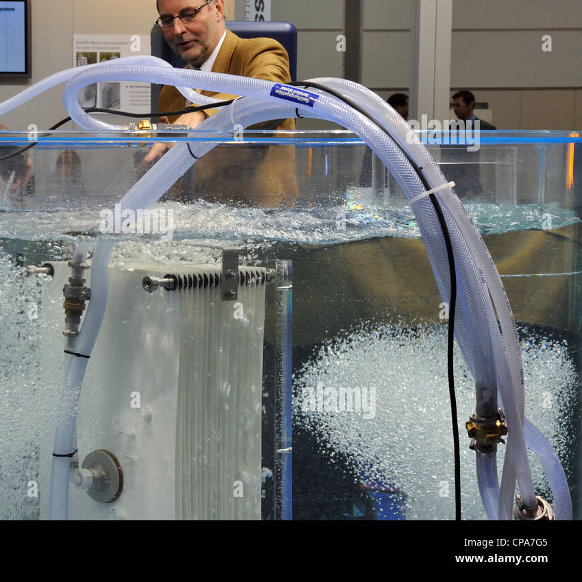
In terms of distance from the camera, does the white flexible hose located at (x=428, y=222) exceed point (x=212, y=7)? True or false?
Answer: false
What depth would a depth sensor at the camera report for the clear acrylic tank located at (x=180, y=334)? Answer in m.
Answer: 2.02 meters
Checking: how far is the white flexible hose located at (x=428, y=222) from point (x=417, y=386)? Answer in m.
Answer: 0.30 meters
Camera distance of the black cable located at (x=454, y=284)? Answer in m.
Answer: 1.88 meters
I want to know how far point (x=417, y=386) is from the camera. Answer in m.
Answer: 2.05 meters
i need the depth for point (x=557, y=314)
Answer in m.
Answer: 2.07 meters
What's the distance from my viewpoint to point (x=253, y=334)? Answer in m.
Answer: 2.03 meters
